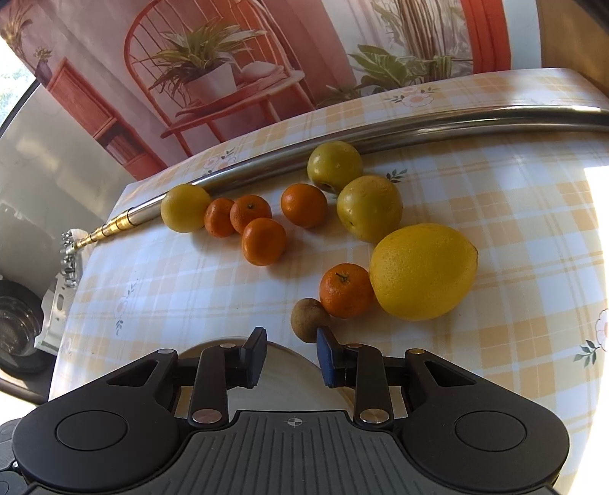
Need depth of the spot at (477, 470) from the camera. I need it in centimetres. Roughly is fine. 3
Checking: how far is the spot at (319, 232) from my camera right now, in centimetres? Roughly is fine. 23
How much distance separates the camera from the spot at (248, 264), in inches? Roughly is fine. 10
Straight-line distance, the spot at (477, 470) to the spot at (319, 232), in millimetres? 211
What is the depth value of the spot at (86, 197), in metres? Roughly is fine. 1.03
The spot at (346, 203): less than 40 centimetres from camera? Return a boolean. True
